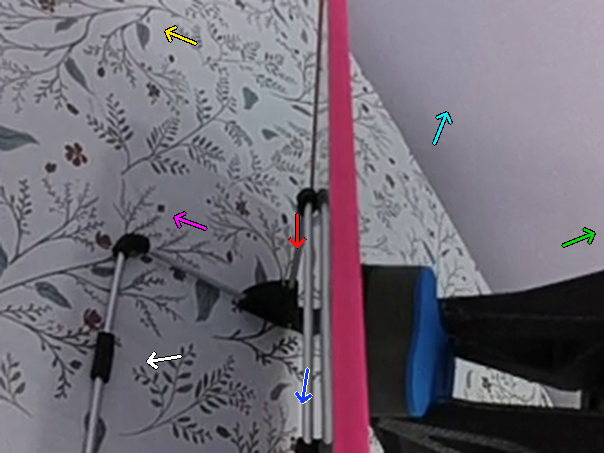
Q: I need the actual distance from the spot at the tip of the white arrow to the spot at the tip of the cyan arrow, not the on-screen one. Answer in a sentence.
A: The 3D distance between the spot at the tip of the white arrow and the spot at the tip of the cyan arrow comes to 22.8 inches.
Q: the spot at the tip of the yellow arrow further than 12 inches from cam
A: Yes
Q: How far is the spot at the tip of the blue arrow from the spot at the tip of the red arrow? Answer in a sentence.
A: A straight line from the spot at the tip of the blue arrow to the spot at the tip of the red arrow would be 5.4 inches long.
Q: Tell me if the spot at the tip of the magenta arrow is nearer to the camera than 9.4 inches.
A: No
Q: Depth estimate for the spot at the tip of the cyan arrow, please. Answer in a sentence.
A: The distance from the camera to the spot at the tip of the cyan arrow is 31.4 inches.
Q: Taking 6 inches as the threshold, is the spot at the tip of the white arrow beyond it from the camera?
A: Yes
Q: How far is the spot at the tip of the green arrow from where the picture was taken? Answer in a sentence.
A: From where the picture was taken, the spot at the tip of the green arrow is about 28.2 inches away.
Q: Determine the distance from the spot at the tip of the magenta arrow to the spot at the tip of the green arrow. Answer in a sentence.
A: The distance separating the spot at the tip of the magenta arrow and the spot at the tip of the green arrow is roughly 21.3 inches.
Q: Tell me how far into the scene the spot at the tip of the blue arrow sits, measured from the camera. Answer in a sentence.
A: Along the camera's viewing axis, the spot at the tip of the blue arrow is 16.2 inches out.
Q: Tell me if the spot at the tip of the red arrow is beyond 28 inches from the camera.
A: No
